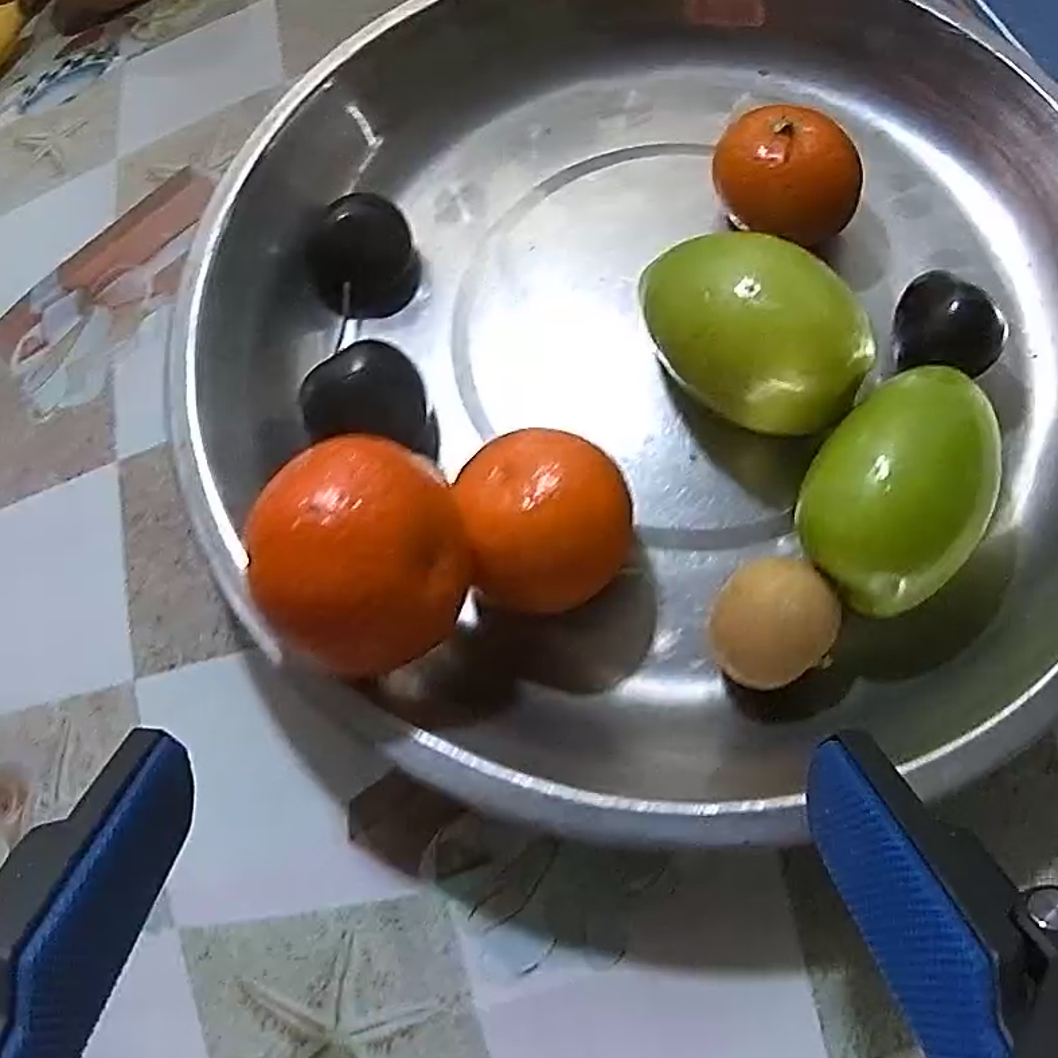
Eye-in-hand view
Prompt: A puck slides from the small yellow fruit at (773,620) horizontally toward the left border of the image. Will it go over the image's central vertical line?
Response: yes

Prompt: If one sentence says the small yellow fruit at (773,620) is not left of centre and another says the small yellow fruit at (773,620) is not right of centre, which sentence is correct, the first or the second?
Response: the first

